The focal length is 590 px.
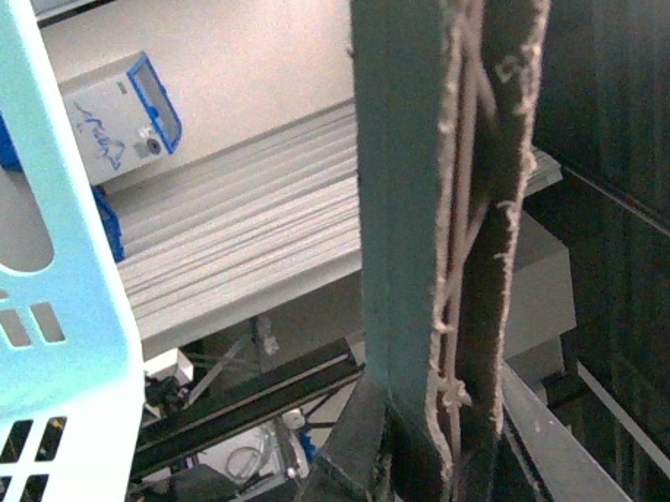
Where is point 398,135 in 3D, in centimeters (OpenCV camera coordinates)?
(0.7, -1.3, 6.4)

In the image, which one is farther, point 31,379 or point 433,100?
point 31,379

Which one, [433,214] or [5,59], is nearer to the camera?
[433,214]

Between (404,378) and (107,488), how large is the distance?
210mm

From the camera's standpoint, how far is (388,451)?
0.077 meters

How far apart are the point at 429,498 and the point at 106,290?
21.1 cm

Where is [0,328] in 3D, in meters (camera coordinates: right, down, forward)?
(-0.146, 0.034, 0.263)

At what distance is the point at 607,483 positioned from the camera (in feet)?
0.220

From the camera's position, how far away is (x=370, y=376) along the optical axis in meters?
0.084

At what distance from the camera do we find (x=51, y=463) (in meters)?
0.249

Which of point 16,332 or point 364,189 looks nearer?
point 364,189

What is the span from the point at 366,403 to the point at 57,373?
0.771 feet

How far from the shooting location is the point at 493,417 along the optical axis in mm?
74

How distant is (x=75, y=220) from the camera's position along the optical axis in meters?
0.237

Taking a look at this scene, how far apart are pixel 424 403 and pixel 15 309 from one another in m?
0.235

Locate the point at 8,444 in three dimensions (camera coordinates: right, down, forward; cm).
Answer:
(-17.2, 10.2, 31.3)

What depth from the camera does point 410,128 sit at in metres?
0.062

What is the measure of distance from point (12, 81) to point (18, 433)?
208 millimetres

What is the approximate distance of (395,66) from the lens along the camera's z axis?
61 mm

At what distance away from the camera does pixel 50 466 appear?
0.818 feet
